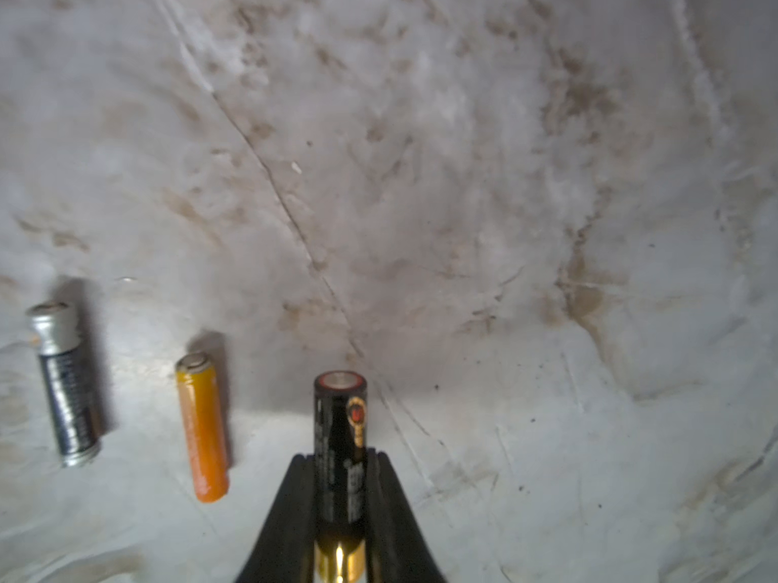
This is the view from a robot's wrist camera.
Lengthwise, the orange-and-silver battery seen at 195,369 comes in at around four centimetres.
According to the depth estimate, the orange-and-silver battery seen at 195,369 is nine centimetres from the camera.
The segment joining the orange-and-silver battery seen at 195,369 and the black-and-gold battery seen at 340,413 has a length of four centimetres.
